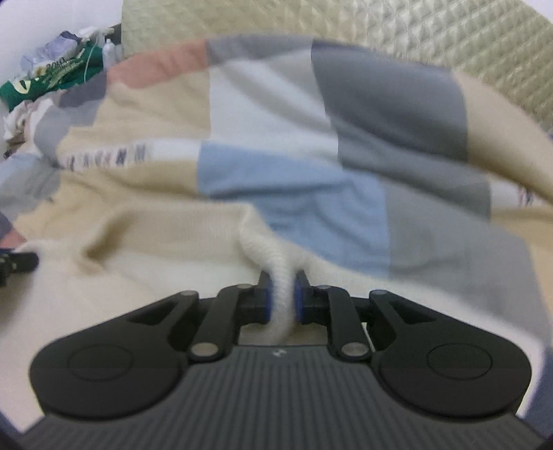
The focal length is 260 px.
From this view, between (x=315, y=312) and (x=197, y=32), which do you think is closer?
(x=315, y=312)

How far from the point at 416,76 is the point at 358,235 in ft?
0.706

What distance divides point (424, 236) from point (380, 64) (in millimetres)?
217

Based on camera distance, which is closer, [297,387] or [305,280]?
[297,387]

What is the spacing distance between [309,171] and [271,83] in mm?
167

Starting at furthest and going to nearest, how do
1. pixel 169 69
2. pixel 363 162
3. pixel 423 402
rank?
pixel 169 69
pixel 363 162
pixel 423 402

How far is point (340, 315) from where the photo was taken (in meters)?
0.075

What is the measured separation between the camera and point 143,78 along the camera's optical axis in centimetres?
31.3

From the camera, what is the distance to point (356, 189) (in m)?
0.197

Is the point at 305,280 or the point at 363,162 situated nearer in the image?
the point at 305,280

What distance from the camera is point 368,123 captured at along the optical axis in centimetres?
26.4

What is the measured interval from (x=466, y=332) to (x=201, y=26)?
2.692ft

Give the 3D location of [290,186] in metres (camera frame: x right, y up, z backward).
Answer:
(0.006, 0.029, -0.202)

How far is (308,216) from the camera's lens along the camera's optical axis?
7.76 inches

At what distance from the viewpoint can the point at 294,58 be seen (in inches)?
11.00

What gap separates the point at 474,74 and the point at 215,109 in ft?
2.222

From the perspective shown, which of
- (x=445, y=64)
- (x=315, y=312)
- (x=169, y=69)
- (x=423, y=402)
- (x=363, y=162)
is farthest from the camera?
(x=445, y=64)

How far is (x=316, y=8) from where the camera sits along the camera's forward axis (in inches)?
21.23

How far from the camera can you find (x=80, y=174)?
218 millimetres

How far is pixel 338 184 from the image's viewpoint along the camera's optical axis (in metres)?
0.199

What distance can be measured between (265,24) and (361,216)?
678 mm

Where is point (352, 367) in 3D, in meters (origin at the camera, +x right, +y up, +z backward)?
(0.016, -0.034, -0.052)

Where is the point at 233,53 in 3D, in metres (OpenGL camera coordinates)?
(-0.068, 0.232, -0.295)
